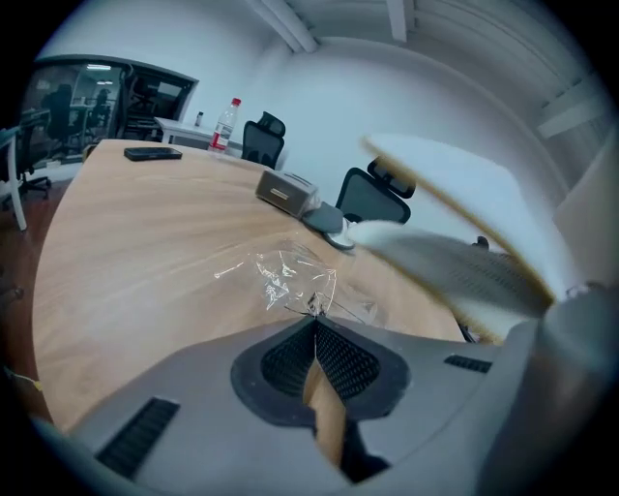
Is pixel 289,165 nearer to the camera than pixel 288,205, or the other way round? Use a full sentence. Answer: Out of pixel 288,205 and pixel 289,165, closest to the camera is pixel 288,205.
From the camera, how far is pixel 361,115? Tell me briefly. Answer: The depth at pixel 361,115 is 44.2 in.
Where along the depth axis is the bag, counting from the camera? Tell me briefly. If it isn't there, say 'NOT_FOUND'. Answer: The bag is at a depth of 6.7 in.
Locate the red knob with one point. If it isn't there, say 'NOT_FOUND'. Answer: NOT_FOUND
